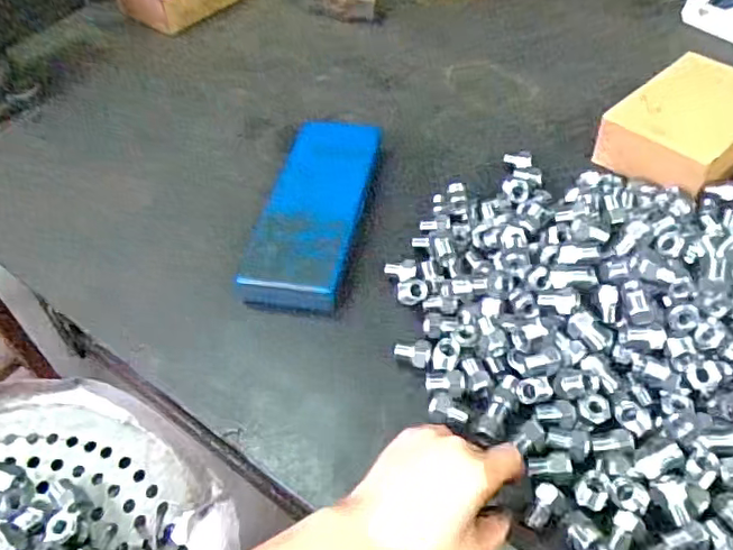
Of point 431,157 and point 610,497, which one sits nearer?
point 610,497

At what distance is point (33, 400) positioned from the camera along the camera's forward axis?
56.4 centimetres

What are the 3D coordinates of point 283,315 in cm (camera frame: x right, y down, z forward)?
(-7.2, 3.6, 56.1)

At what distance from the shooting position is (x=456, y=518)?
36.4 centimetres

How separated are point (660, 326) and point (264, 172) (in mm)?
427

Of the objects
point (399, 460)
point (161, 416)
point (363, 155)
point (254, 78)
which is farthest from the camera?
point (254, 78)

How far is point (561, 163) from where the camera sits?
0.690 meters

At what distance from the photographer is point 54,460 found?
53.7 cm

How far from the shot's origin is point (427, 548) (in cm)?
35.7

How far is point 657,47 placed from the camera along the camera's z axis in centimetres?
86.6

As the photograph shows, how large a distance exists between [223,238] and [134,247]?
83 mm

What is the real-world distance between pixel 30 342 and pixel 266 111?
59.7 cm

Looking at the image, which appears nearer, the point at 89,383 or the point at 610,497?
the point at 610,497

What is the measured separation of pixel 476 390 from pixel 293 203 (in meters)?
0.255

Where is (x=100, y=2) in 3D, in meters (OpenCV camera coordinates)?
(-0.364, -0.372, 0.882)

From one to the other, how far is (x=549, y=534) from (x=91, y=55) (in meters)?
0.807

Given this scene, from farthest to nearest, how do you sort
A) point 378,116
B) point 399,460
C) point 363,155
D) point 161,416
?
point 378,116 → point 363,155 → point 161,416 → point 399,460

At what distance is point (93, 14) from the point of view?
34.37 inches

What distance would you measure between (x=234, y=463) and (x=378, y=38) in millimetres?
632

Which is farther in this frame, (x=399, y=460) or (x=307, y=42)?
(x=307, y=42)

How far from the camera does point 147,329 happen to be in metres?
0.568

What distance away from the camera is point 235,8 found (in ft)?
3.155

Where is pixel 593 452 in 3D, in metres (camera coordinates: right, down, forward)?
(0.160, 0.125, 0.455)
